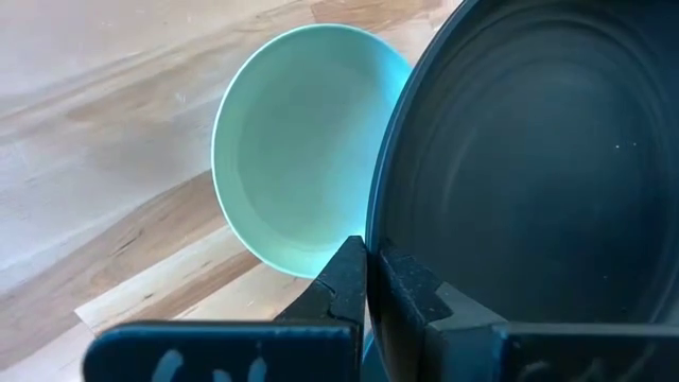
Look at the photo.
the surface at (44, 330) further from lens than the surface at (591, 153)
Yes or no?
Yes
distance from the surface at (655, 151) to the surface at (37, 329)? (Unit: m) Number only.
0.357
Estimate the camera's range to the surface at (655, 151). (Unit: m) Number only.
0.150
